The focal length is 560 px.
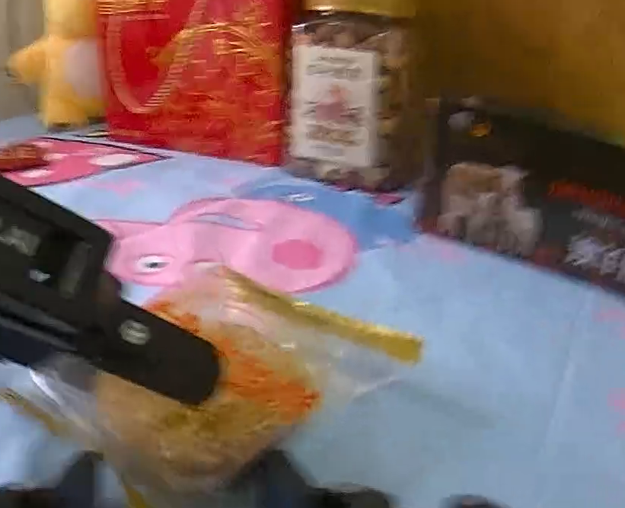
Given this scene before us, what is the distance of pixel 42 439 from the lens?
163 millimetres

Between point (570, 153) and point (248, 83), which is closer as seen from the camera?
point (570, 153)

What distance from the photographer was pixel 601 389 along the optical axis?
0.696 ft

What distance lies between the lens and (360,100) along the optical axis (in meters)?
0.407

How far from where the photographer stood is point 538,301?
11.00 inches

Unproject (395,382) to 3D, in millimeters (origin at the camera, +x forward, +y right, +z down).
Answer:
(206, 32, 46)

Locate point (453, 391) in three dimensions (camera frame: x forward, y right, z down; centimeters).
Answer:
(20.5, 5.4, 4.9)

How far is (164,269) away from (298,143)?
0.654ft

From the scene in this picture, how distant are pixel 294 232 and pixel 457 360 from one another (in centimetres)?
13.9

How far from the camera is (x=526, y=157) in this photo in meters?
0.307

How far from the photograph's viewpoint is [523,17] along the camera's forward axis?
17.74 inches

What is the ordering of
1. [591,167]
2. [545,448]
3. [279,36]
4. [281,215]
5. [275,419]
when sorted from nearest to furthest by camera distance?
[275,419], [545,448], [591,167], [281,215], [279,36]

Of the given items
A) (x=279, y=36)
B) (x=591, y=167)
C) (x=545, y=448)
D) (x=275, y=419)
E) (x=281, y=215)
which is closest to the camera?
(x=275, y=419)

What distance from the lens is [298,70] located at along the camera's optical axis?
421 millimetres

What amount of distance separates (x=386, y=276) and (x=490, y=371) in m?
0.085

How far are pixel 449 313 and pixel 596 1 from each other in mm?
345

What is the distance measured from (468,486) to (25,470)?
139 millimetres

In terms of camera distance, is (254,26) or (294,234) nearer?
(294,234)

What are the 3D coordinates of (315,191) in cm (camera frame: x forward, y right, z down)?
(41.0, 0.3, -4.5)

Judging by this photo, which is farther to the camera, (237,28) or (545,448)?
(237,28)

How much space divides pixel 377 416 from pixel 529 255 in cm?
17.9

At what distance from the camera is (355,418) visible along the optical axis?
0.187 m

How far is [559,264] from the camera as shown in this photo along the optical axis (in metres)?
0.313
